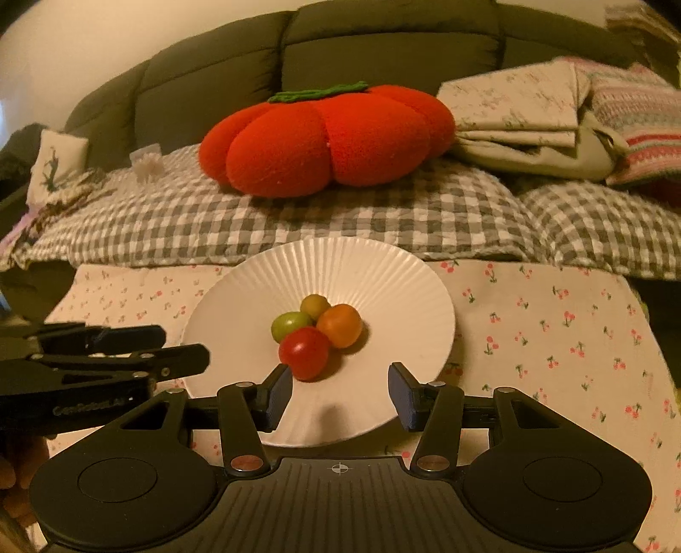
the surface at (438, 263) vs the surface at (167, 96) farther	The surface at (167, 96).
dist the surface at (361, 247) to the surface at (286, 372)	0.20 m.
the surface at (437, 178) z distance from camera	0.39 m.
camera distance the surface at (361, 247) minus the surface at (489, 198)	-0.05 m.
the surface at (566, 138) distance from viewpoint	0.33 m.
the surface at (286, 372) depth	0.12 m.
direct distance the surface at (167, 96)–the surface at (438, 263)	1.04 m.
